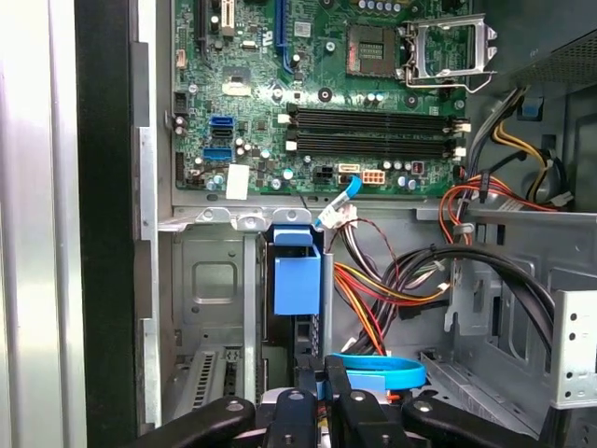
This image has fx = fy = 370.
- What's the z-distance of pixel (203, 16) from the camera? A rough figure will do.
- 28 cm.
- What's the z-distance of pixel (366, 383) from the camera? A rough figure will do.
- 16 cm.
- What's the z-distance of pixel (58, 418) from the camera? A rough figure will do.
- 31 cm.
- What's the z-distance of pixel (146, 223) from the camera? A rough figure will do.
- 15 cm.
